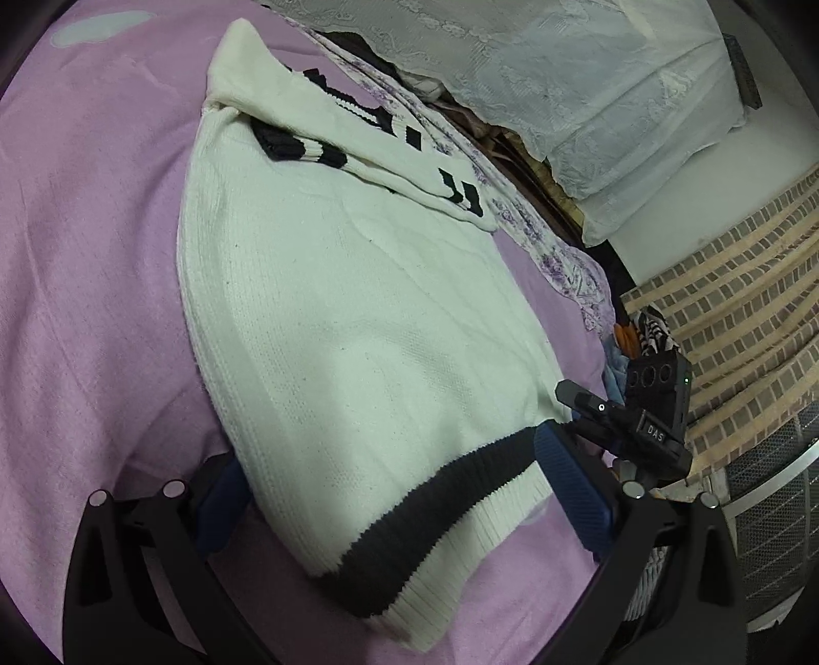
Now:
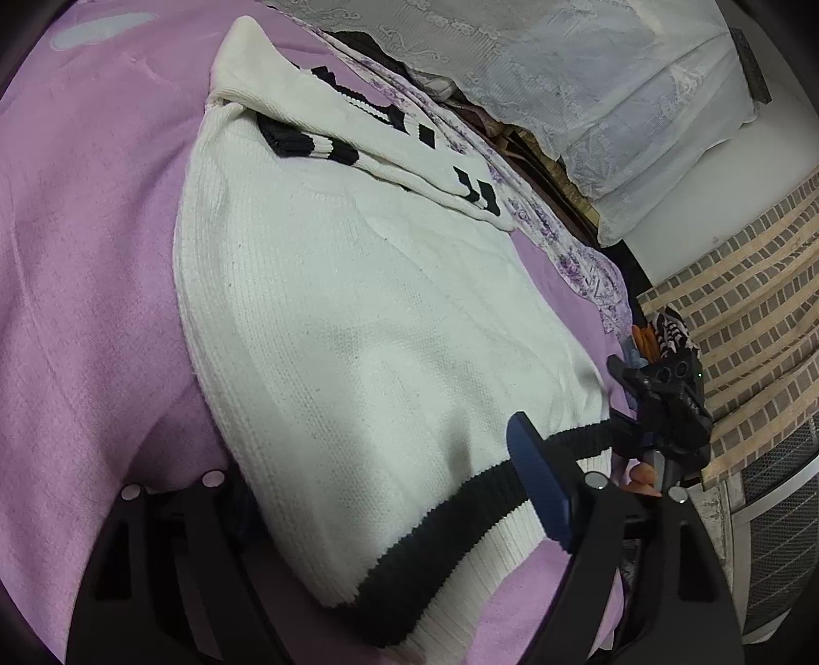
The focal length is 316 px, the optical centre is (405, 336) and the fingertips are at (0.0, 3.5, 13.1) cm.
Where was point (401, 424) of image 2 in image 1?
[383, 410]
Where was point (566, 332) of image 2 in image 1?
[545, 329]
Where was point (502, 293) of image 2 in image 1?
[483, 292]
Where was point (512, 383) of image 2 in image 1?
[488, 375]
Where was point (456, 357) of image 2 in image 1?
[434, 350]
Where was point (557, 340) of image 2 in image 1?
[536, 336]
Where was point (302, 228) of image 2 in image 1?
[294, 229]
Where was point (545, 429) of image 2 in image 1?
[520, 420]
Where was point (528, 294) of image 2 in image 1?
[508, 292]
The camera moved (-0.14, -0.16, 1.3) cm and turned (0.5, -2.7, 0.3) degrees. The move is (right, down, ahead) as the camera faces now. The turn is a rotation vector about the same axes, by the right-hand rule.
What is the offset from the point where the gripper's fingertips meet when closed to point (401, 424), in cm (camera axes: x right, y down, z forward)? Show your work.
Same point in image 1: (383, 410)
Lens distortion: too large to triangulate
Depth by eye ~ 12.4 cm
Right of the camera = (x - centre x) * depth / focal length = (401 - 405) * 12.4 / 316 = -0.2 cm
Down from the camera = (y - centre y) * depth / focal length = (424 - 336) * 12.4 / 316 = 3.5 cm
From the fingertips = (right, down, depth) - fingertips = (-0.2, 3.5, 12.4) - (0.0, 3.5, 13.1) = (-0.2, 0.0, -0.7) cm
Between the fingers? yes
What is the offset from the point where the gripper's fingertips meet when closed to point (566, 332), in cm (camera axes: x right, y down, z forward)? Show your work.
Same point in image 1: (545, 329)
Lens distortion: small
Without the rotation = (545, 329) rotated by (-0.5, 2.7, -0.3) degrees = (563, 331)
Shift in x = 563 - 566 = -3 px, too small to triangulate
Depth by eye ~ 25.5 cm
Right of the camera ~ 14.4 cm
Down from the camera ~ -0.4 cm
From the fingertips = (right, down, depth) - fingertips = (14.4, -0.4, 25.5) - (0.0, 3.5, 13.1) = (14.4, -3.9, 12.4) cm
Between the fingers? no
